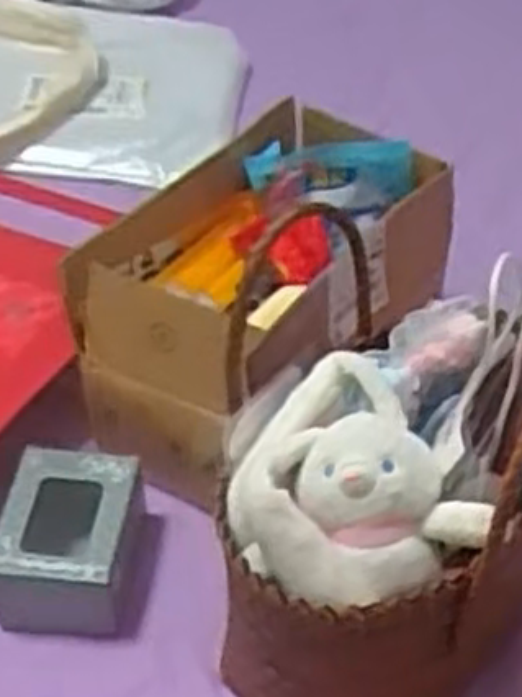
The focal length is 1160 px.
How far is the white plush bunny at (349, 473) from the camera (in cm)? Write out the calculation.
Endpoints: (287, 397), (437, 583)
Physical size ≈ 13.2 cm
Size in pixels = √((437 - 287)² + (583 - 397)²) = 239 px
Distance = focal length · physical size / size in pixels = 1160 · 13.2 / 239 = 64.1 cm
